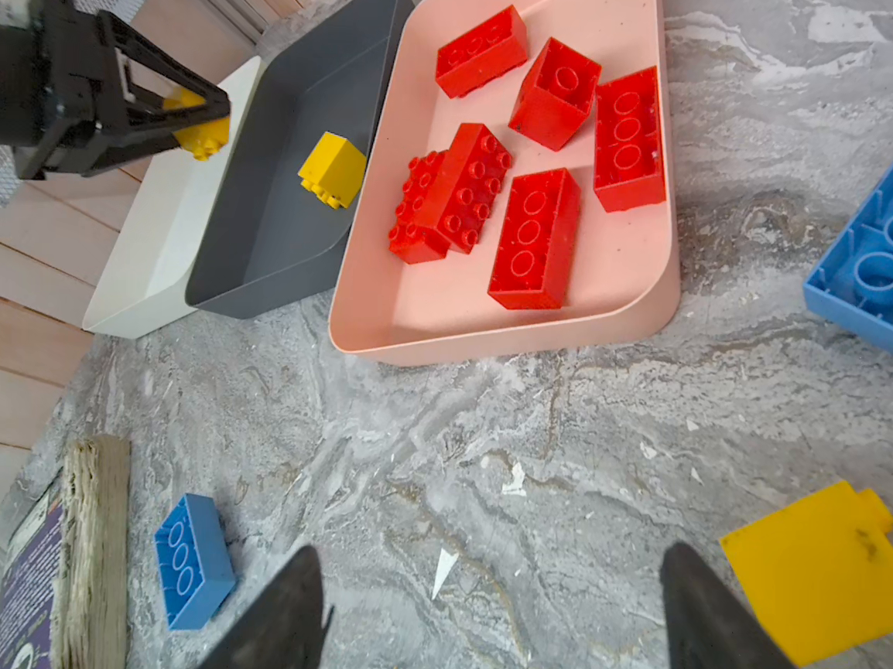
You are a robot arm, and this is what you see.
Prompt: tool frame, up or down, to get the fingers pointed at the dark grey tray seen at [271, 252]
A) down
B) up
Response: A

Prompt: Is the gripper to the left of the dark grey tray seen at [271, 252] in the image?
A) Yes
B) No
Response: B

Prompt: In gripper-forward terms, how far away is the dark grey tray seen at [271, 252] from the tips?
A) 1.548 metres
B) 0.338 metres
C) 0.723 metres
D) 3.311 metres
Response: B

